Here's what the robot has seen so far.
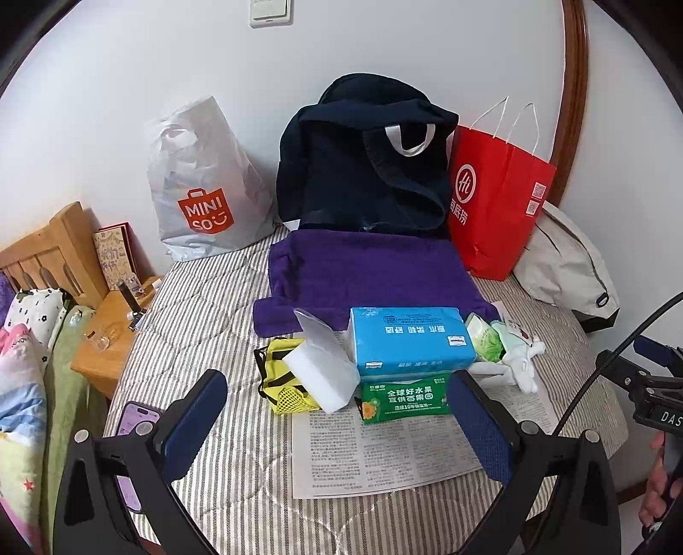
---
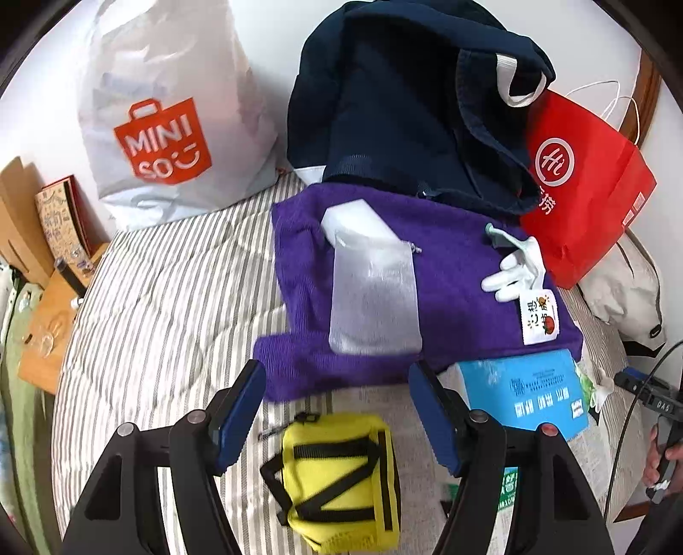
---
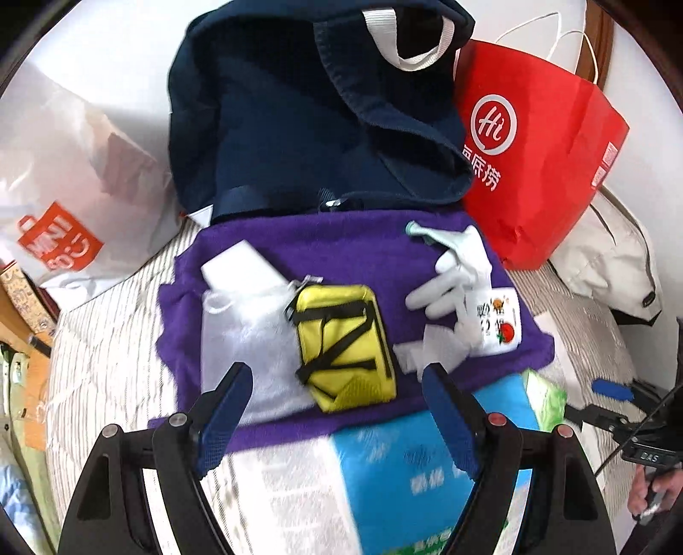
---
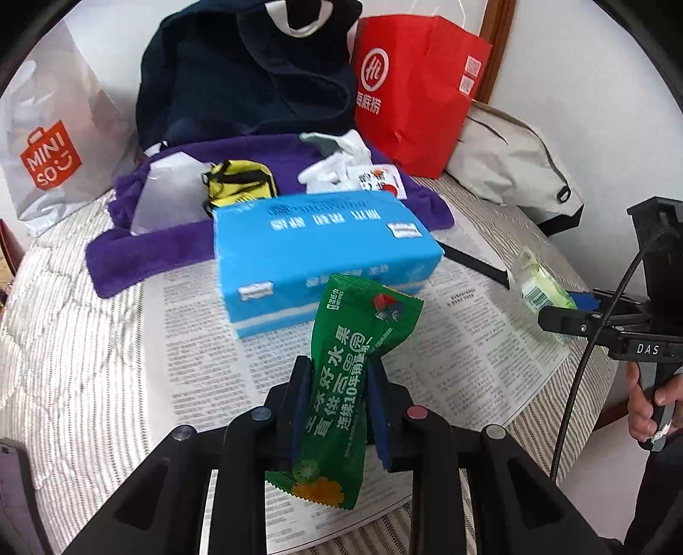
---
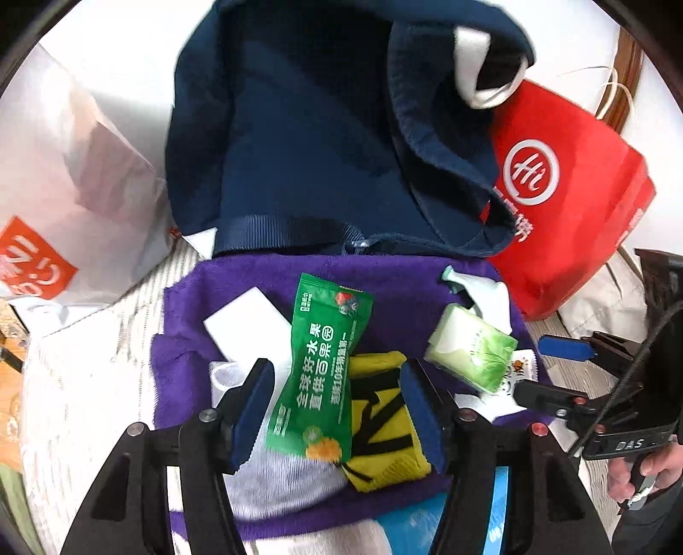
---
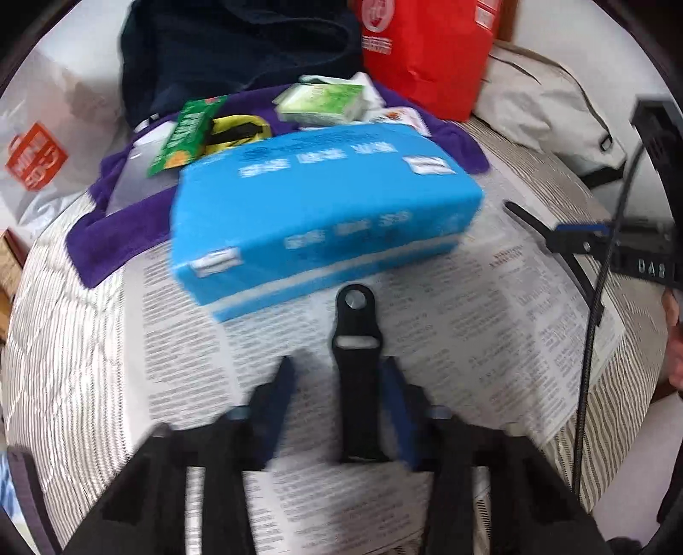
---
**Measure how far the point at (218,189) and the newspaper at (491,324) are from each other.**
About 16.3 cm

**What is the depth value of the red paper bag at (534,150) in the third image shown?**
About 18.8 cm

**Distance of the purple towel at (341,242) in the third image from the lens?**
About 29.0 cm

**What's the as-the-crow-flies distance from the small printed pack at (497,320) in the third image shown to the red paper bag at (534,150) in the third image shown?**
About 19.3 cm

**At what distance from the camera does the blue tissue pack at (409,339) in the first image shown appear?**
About 30.3 cm

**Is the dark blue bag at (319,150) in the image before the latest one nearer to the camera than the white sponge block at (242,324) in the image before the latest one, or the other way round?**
The white sponge block

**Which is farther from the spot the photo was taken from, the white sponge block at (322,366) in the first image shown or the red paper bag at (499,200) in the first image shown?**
The red paper bag

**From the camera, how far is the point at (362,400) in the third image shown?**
About 18.0 cm

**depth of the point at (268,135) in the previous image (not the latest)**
About 21.6 cm

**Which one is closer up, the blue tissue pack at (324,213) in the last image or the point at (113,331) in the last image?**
The blue tissue pack at (324,213) in the last image

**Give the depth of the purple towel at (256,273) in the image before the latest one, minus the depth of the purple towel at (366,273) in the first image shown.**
-25.8 cm

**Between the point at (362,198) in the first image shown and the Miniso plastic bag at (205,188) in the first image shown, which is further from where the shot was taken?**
The point at (362,198) in the first image shown

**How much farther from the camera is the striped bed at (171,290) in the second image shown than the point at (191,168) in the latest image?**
10.1 cm

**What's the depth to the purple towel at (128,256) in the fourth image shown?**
About 16.9 cm

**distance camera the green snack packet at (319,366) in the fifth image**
About 16.5 cm

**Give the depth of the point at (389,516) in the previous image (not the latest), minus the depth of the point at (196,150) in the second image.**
-7.9 cm

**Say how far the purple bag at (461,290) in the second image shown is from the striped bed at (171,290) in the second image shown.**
About 30.6 cm

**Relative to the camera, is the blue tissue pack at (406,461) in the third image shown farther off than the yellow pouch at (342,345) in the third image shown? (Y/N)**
N

